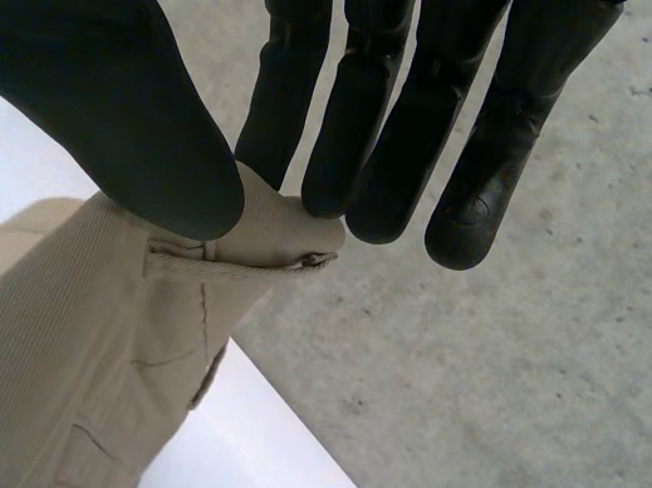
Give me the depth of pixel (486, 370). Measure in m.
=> around 0.59m
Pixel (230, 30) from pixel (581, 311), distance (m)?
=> around 0.61m
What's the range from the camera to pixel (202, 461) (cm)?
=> around 46cm
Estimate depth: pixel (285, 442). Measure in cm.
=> around 59cm
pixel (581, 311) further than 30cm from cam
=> yep
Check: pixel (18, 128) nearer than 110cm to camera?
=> yep
